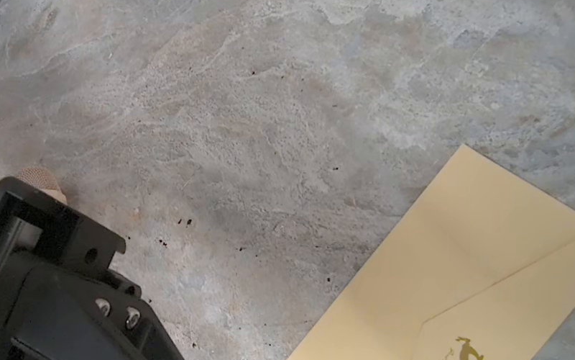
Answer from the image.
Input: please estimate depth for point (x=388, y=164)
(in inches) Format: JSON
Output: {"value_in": 15.0}
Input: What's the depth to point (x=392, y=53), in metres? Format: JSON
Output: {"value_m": 0.414}
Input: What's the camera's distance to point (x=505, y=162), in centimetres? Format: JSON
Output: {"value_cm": 36.9}
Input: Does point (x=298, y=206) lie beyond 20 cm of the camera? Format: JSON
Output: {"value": true}
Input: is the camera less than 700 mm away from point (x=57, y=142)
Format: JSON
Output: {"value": true}
